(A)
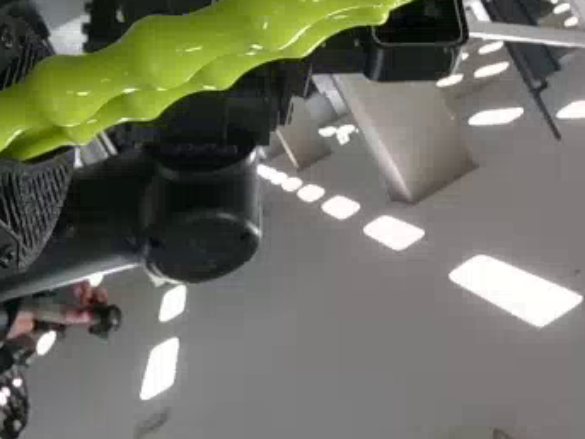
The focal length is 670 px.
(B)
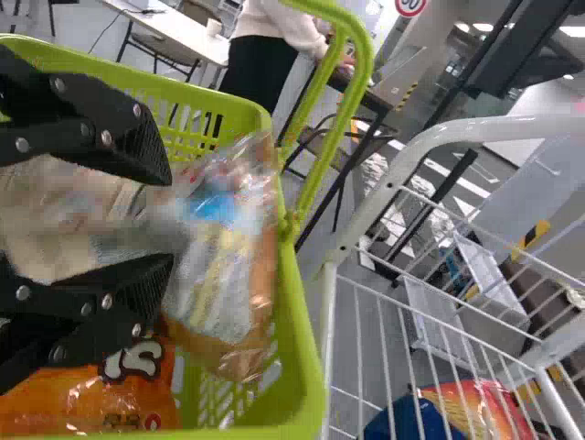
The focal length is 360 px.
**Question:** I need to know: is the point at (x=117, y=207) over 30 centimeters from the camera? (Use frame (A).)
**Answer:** yes

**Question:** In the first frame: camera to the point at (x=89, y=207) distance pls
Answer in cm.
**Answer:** 40.7

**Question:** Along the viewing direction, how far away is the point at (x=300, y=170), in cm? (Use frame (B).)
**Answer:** 274.0

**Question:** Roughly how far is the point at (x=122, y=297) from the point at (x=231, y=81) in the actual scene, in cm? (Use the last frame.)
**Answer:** 156.6

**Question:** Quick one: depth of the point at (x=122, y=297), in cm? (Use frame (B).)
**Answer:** 13.1

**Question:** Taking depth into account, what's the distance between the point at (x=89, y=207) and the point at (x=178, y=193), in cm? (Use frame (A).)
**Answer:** 6.2

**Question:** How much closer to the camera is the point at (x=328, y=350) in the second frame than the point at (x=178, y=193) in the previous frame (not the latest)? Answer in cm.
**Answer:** 12.5

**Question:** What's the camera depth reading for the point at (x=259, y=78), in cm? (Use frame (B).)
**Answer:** 152.0

